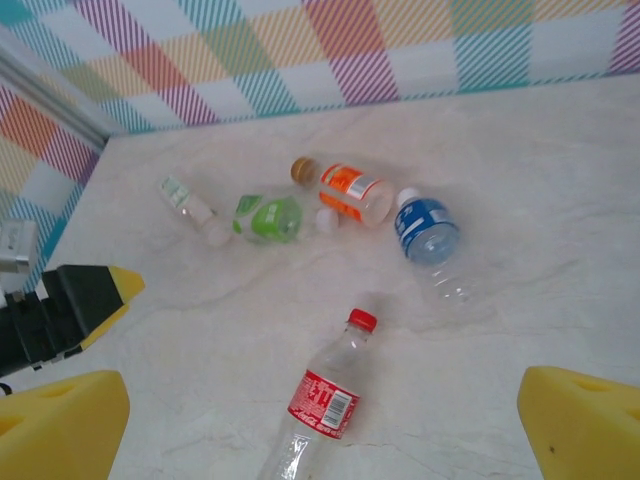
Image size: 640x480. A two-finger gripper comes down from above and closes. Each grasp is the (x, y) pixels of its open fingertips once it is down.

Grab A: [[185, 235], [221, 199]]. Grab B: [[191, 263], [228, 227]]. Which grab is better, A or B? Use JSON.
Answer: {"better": "A", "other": "finger_hits_object"}

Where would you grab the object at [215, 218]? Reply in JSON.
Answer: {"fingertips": [[184, 226], [209, 197]]}

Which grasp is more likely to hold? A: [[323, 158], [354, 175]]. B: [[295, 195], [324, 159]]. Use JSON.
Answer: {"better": "B", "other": "misses"}

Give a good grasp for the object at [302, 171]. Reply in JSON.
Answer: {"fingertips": [[294, 202], [319, 152]]}

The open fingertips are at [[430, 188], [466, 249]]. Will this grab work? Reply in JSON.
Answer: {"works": true}

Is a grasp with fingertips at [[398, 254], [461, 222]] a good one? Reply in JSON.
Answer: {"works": true}

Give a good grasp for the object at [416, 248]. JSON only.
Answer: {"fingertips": [[386, 234], [450, 201]]}

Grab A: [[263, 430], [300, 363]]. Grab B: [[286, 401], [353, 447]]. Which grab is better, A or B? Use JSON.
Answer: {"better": "B", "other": "misses"}

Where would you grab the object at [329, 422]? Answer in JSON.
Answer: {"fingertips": [[312, 441], [347, 371]]}

